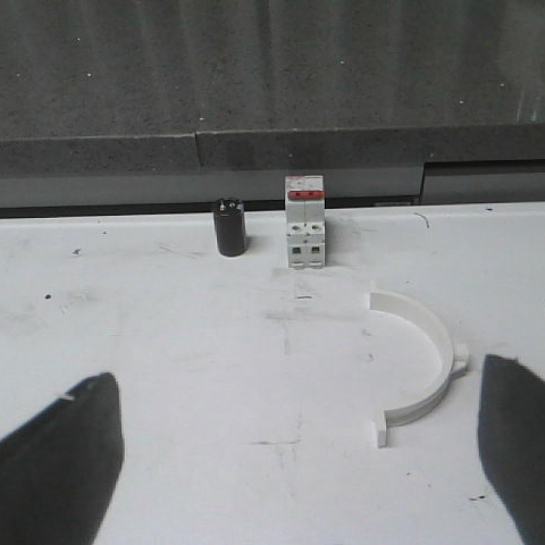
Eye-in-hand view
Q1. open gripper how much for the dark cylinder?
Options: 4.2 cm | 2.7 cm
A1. 2.7 cm

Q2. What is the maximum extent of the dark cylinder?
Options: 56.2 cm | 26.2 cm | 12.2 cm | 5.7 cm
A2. 5.7 cm

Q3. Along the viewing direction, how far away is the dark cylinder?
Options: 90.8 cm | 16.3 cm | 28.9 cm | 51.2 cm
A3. 51.2 cm

